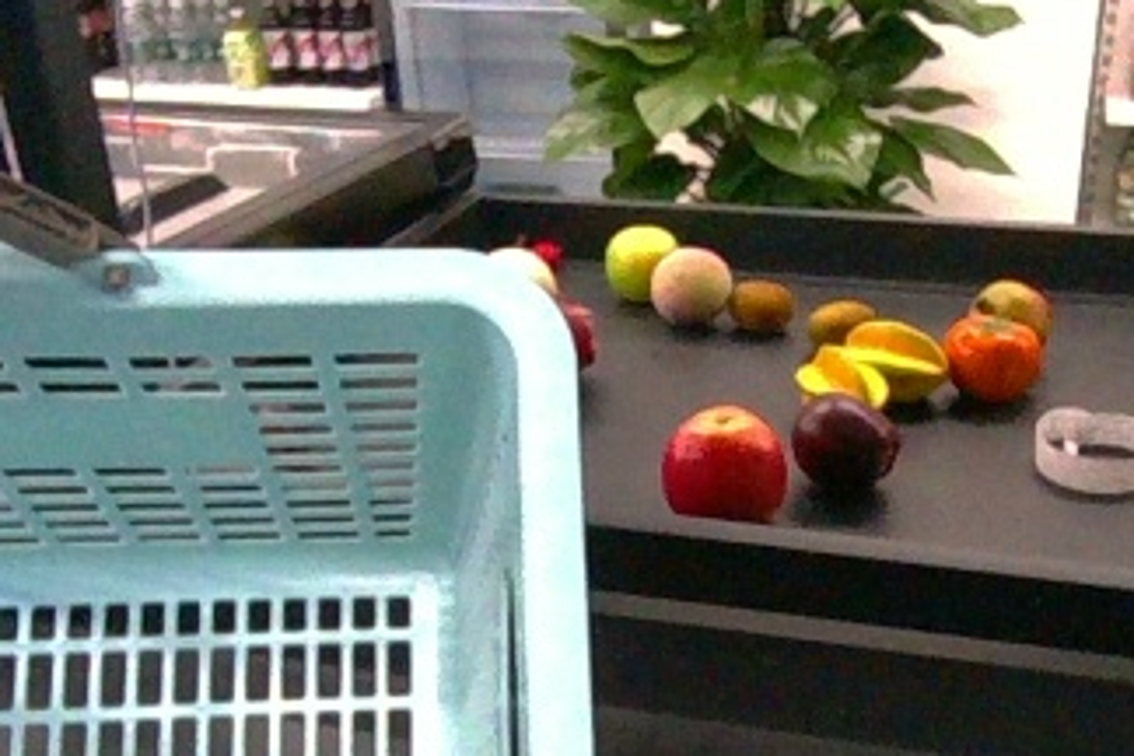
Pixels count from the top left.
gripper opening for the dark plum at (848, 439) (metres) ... 0.09
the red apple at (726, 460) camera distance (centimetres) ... 104
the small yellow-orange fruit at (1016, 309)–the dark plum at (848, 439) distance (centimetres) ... 30
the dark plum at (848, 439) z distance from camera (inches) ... 43
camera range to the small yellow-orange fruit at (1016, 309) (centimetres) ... 129
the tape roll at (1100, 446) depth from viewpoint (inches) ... 45
